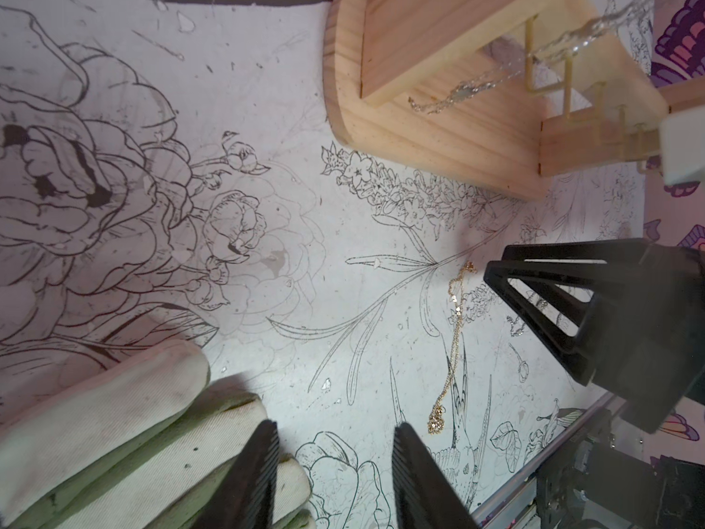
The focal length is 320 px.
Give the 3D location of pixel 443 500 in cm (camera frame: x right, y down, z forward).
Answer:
(1.8, 4.5, 6.7)

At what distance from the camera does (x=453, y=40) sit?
14.2cm

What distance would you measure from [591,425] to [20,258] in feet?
1.895

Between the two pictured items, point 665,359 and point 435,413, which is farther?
point 435,413

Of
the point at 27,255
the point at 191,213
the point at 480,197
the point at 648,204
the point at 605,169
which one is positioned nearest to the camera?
the point at 27,255

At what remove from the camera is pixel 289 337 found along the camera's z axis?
17.1cm

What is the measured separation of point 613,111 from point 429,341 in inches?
7.01

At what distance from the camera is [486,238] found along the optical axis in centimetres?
27.7

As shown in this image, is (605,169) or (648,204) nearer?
(605,169)

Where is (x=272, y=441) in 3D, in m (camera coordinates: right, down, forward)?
(-0.022, 0.046, 0.087)

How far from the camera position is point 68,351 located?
4.54 inches

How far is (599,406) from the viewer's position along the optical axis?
47.0 centimetres

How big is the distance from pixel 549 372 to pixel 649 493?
0.142 m

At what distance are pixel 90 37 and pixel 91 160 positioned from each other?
42 mm

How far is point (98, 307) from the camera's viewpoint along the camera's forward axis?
120mm

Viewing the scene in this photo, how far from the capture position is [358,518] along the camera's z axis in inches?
8.24

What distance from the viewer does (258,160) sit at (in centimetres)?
15.4

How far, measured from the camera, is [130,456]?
0.123 meters

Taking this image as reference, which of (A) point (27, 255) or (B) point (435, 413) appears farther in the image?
(B) point (435, 413)

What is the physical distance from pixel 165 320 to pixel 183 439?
4.8 centimetres

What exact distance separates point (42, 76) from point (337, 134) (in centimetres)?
12.3

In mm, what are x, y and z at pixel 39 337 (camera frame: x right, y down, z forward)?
(-114, 25, 110)

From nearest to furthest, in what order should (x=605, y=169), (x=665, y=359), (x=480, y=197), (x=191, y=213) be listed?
1. (x=191, y=213)
2. (x=665, y=359)
3. (x=480, y=197)
4. (x=605, y=169)
